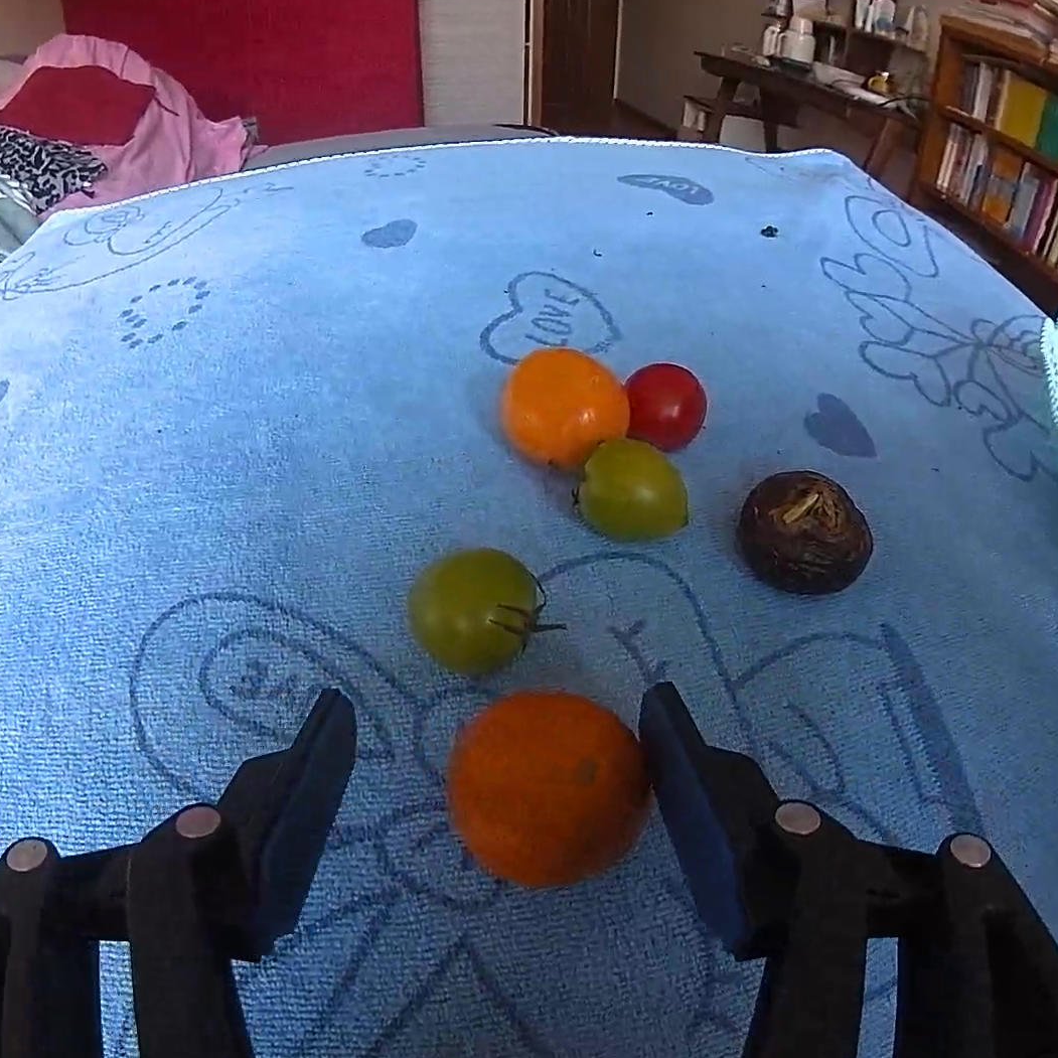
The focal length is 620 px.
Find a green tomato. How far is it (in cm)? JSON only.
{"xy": [474, 609], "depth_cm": 13.3}
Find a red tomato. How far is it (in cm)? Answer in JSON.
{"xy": [665, 406], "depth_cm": 18.6}
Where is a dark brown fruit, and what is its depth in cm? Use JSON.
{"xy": [803, 532], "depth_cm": 15.1}
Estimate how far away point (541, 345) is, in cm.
23.8
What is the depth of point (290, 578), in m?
0.162
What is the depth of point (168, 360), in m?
0.231
